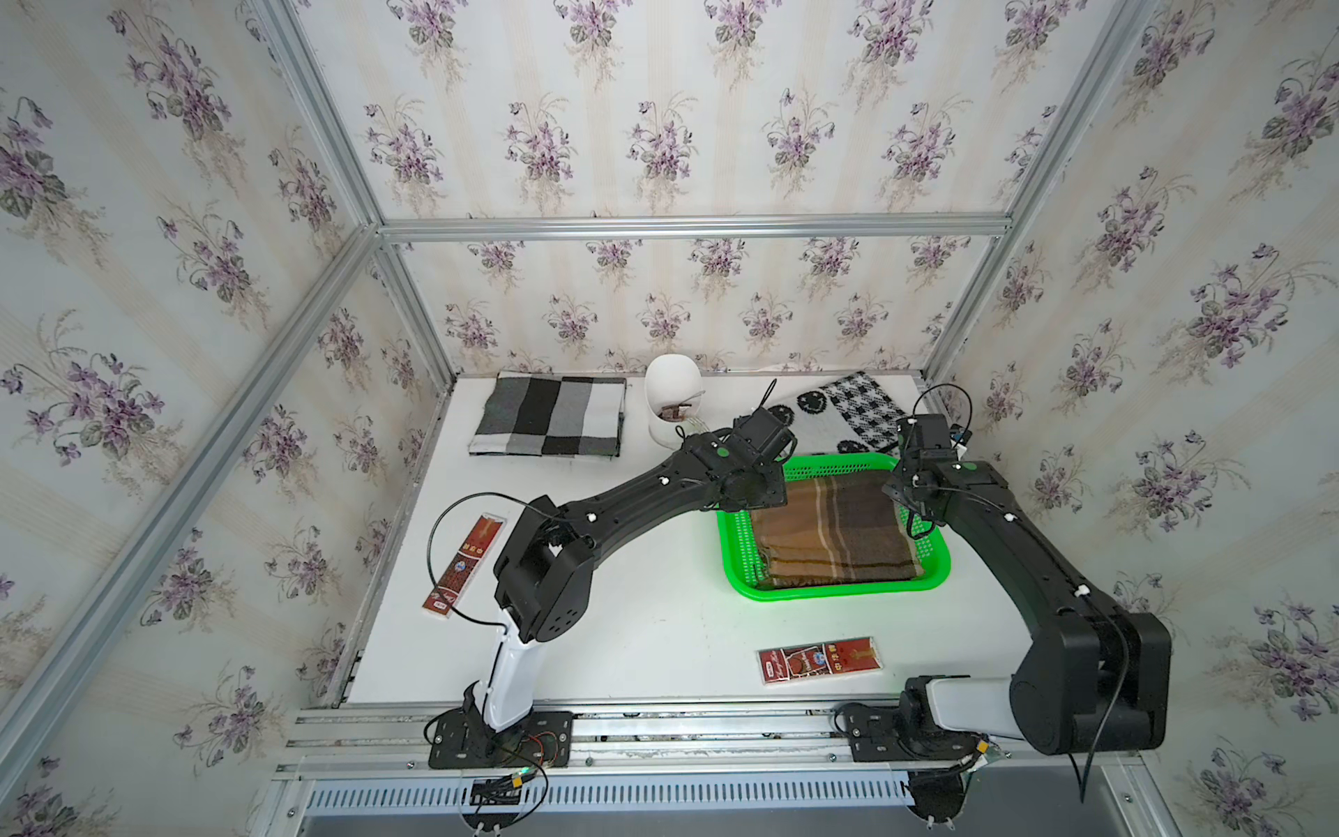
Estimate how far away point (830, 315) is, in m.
1.160
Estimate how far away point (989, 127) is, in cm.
86.7
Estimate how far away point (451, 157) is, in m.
0.883
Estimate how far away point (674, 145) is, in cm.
88.7
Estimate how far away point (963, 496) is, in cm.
56.9
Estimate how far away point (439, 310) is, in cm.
112.1
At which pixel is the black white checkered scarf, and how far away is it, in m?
(525, 414), 1.122 m
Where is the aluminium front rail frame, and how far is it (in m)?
(634, 758), 0.737 m
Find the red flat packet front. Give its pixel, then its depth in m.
(852, 655), 0.809 m
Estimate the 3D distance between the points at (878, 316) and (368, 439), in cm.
110.1
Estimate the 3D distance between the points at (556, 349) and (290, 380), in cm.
56.9
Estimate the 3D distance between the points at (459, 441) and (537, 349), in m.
0.275
